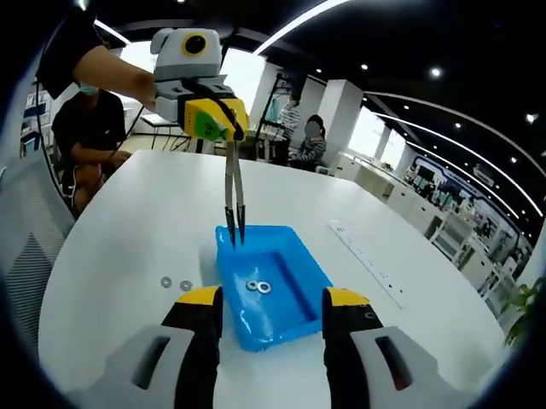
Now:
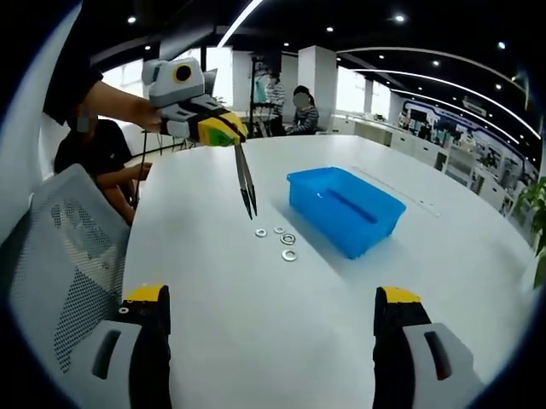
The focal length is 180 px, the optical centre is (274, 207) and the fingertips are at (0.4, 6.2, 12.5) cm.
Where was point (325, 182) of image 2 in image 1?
[273, 243]
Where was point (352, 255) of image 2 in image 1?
[249, 348]
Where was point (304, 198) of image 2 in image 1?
[225, 262]
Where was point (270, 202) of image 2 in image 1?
[198, 250]
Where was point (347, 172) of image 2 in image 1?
[299, 238]
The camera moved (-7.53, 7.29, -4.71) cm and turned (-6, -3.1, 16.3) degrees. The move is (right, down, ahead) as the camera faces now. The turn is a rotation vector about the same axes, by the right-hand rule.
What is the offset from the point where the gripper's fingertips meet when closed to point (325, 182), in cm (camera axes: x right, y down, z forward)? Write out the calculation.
Match in image 1: (273, 243)
Lens distortion: small
Corrected for the turn = (273, 243) rotated by (6, 3.1, -16.3) degrees = (290, 222)
Shift in y = 222 - 182 = 40 px
Pixels from centre = 222 - 207 = 15 px
Depth = (focal length * move down - pixels from centre * move ahead) / shift = (180 * 7.29 - 15 * (-4.71)) / 40 = (1312.2 - (-70.65)) / 40 = 1382.85 / 40 = 34.6 cm
Right of the camera ~ 10.2 cm
Down from the camera ~ -5.0 cm
Offset = (right, down, depth) - fingertips = (10.2, -5.0, 34.6) - (0.4, 6.2, 12.5) = (9.8, -11.2, 22.1) cm
Between the fingers? no
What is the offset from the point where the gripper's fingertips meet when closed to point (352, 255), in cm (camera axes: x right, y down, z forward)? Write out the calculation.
Match in image 1: (249, 348)
Lens distortion: too large to triangulate
Estimated depth ~ 20.1 cm
Right of the camera ~ 9.6 cm
Down from the camera ~ 5.8 cm
Offset = (right, down, depth) - fingertips = (9.6, 5.8, 20.1) - (0.4, 6.2, 12.5) = (9.2, -0.4, 7.6) cm
Between the fingers? no
